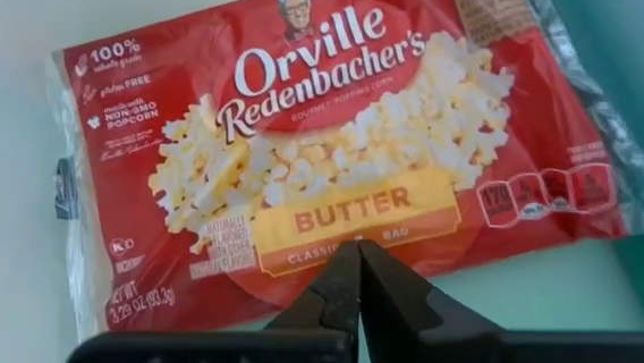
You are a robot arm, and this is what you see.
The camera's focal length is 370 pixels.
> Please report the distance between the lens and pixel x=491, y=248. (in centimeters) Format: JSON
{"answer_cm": 10.4}
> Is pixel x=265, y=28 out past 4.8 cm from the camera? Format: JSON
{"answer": true}
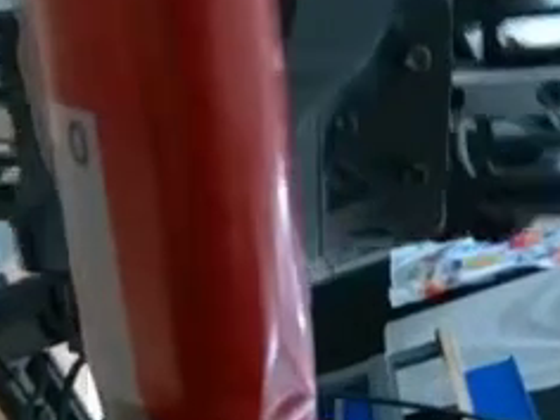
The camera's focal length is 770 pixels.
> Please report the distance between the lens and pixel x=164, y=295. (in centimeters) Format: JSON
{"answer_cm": 5.4}
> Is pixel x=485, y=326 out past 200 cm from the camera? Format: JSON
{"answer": true}
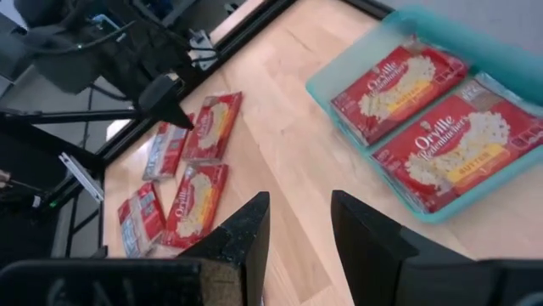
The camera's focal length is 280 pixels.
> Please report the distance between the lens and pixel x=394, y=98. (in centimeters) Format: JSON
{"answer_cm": 37.4}
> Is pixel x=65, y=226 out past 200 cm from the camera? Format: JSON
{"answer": true}
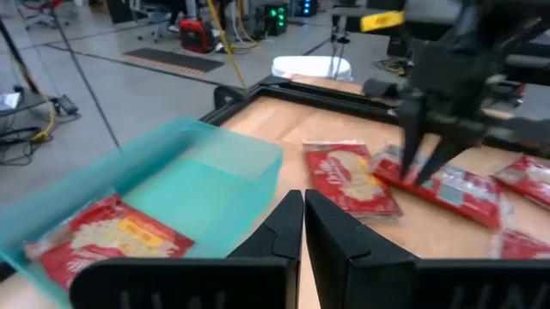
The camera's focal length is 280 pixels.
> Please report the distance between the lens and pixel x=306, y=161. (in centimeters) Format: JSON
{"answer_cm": 43.9}
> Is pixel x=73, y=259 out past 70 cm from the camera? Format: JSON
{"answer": false}
